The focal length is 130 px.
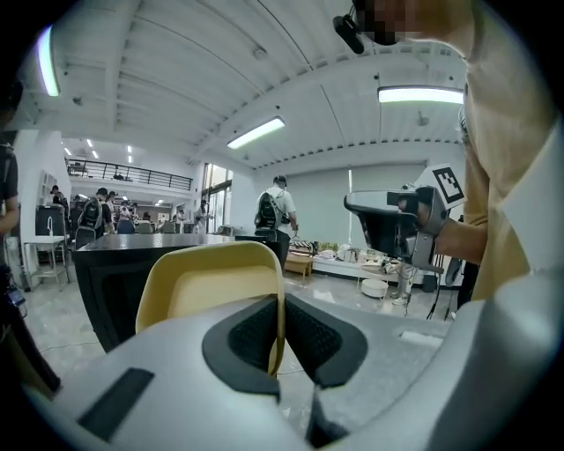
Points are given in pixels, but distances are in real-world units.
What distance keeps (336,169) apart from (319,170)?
44.1 centimetres

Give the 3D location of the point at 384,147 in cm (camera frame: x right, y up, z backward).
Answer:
(225.5, 177.3, -223.1)

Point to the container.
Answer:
(207, 286)

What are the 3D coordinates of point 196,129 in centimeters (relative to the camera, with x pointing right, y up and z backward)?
(-165.7, 194.1, -201.8)

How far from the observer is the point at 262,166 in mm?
3943

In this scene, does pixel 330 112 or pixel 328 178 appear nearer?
pixel 330 112

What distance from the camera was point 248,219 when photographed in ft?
14.099

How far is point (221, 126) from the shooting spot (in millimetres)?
1948

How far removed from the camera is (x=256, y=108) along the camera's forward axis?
156.1 cm

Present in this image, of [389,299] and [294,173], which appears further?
[294,173]

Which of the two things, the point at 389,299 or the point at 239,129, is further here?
the point at 239,129

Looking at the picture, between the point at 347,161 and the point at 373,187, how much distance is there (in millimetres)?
841

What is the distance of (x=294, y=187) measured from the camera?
3.700 metres

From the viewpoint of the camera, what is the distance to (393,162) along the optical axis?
7.552 ft

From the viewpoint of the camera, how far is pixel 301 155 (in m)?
3.184

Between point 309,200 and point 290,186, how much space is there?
0.737 m

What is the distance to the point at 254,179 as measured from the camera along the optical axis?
13.637ft

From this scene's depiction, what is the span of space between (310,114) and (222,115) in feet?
4.808
